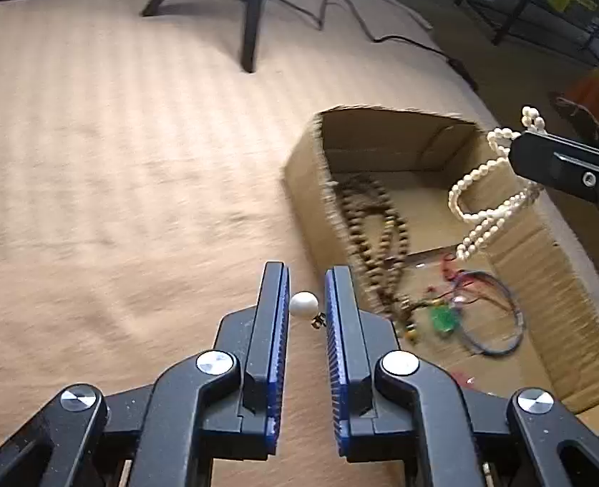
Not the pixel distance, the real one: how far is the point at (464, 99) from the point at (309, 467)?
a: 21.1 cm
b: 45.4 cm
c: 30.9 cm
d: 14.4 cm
b
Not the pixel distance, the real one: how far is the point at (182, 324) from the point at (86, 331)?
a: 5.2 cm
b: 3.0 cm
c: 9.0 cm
a
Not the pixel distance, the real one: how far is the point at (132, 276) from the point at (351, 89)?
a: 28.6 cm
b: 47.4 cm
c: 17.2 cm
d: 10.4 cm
a
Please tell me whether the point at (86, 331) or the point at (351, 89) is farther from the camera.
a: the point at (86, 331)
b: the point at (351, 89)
b
